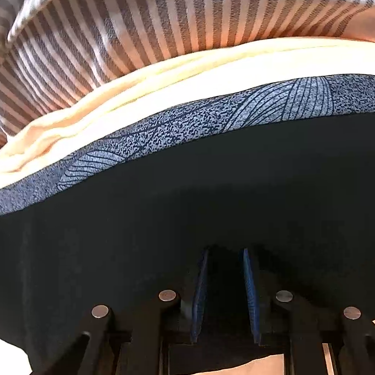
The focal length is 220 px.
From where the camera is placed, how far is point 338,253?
9.7 centimetres

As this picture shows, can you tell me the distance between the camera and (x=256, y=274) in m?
0.09

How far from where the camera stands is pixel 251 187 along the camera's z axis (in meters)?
0.13

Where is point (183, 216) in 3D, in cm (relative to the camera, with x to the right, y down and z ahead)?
(-0.3, 1.7, 13.4)

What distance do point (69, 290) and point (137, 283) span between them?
0.230 ft

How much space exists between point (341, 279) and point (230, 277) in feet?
0.20

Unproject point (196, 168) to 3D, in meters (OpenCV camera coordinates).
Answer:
(0.005, -0.012, 0.141)

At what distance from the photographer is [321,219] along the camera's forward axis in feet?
0.35

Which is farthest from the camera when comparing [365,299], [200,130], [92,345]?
[200,130]

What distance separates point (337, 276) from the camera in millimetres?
93

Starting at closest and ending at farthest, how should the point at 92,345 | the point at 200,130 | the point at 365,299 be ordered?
the point at 92,345
the point at 365,299
the point at 200,130

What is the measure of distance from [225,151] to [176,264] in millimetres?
76

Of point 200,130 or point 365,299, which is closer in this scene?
point 365,299

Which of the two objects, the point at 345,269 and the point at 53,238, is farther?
the point at 53,238

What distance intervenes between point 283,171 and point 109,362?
5.08 inches

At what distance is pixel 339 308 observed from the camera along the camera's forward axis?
0.09m

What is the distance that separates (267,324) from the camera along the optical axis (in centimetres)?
6.3

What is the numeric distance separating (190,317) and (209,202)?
0.07 metres

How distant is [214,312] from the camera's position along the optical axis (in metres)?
0.11

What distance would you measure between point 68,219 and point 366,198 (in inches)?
8.58

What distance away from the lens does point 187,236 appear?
0.13 meters

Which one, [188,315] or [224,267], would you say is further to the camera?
[224,267]

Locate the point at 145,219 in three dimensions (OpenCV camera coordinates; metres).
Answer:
(-0.028, 0.020, 0.143)
